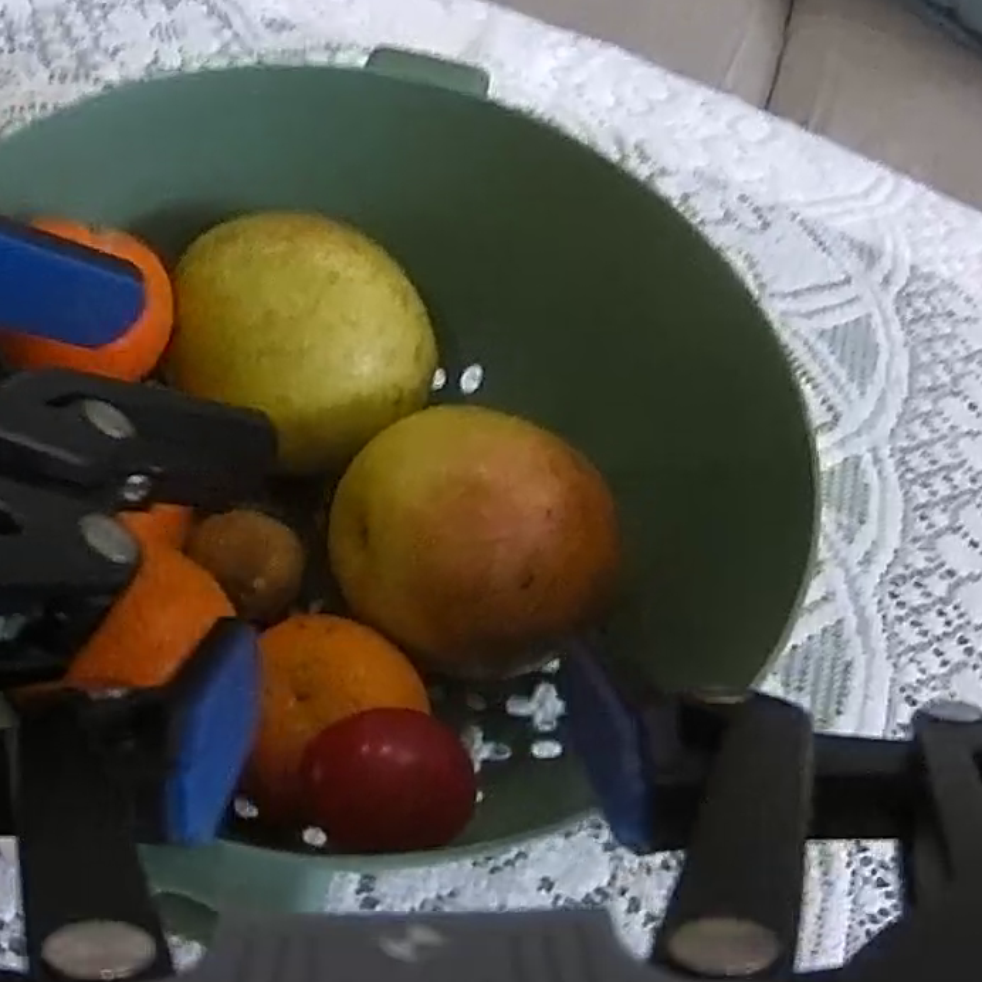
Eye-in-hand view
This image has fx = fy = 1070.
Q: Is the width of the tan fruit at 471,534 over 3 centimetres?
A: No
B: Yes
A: B
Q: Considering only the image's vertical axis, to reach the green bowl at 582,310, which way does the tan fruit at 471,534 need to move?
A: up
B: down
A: A
